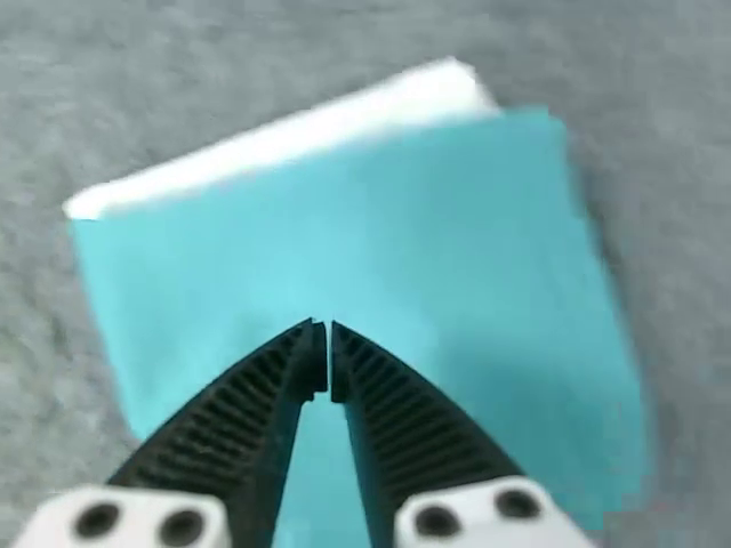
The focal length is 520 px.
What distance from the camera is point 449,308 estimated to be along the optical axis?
0.19 m

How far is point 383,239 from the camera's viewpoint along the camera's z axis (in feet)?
0.65

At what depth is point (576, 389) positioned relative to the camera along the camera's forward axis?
19.3 cm

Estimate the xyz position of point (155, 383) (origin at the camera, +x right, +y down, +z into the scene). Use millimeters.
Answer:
(-78, 44, 200)

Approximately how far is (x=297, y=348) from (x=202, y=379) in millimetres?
93

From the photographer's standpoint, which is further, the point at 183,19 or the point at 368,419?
the point at 183,19

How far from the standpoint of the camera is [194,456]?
88 millimetres

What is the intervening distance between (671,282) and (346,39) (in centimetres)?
16.9

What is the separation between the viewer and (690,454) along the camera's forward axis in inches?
8.53

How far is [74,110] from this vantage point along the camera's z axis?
21.5 centimetres

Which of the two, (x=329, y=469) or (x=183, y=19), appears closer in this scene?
(x=329, y=469)

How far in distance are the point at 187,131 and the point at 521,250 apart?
5.60 inches

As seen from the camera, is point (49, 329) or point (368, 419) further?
point (49, 329)

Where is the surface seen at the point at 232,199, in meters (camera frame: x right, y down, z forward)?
(-0.049, -0.026, 0.199)

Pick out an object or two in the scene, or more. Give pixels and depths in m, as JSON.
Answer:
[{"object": "folded teal shirt", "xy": [377, 228], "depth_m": 0.197}]

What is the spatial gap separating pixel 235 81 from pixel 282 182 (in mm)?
52

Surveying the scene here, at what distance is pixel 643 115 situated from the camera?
0.716 feet

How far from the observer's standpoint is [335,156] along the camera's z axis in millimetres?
198
